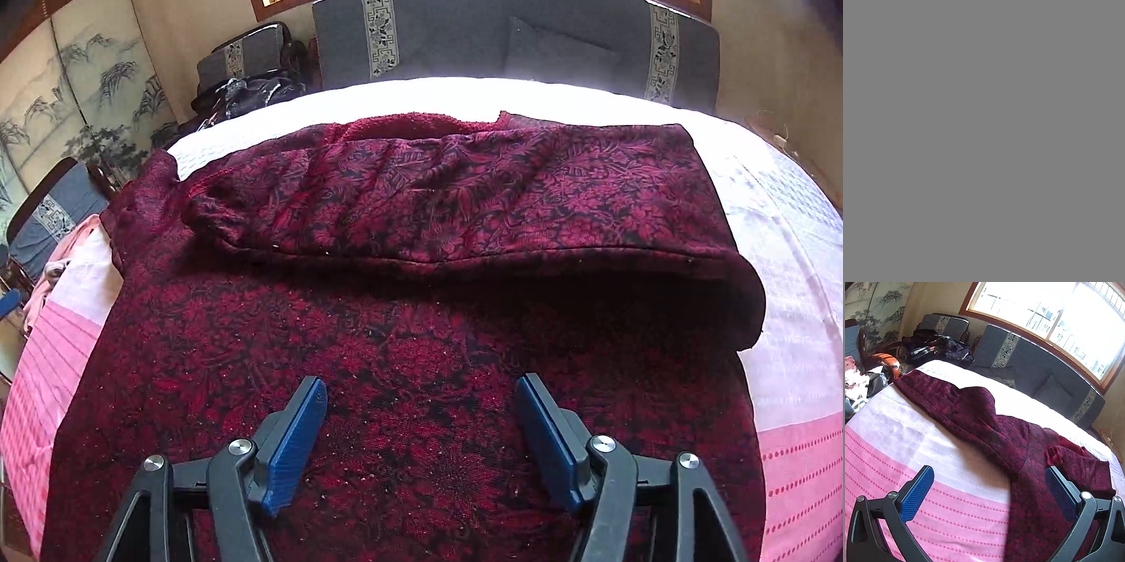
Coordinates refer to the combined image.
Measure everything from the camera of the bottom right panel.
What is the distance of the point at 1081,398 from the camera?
116.7 centimetres

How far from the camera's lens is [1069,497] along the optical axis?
0.06 m

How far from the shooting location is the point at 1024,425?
1.150 feet

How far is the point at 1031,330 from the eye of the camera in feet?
4.07

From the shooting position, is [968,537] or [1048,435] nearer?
[968,537]

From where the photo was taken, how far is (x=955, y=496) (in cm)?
17.7

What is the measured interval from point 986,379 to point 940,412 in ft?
0.95

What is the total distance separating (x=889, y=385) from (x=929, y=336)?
954 millimetres

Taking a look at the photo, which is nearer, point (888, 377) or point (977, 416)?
point (977, 416)

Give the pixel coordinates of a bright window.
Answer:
[1053, 314]

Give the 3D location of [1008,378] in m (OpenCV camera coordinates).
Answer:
(0.217, -0.413, 1.208)

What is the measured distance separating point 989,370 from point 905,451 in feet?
3.83

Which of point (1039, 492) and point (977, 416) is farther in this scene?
point (977, 416)

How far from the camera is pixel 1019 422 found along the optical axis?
352 mm

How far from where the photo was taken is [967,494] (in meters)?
0.19

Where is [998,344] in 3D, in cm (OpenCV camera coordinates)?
(12.3, -74.9, 112.5)

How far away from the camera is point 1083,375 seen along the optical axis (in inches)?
46.78

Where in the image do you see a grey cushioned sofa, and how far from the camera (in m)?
[1032, 368], 1.163 m

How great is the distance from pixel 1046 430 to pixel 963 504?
306 mm
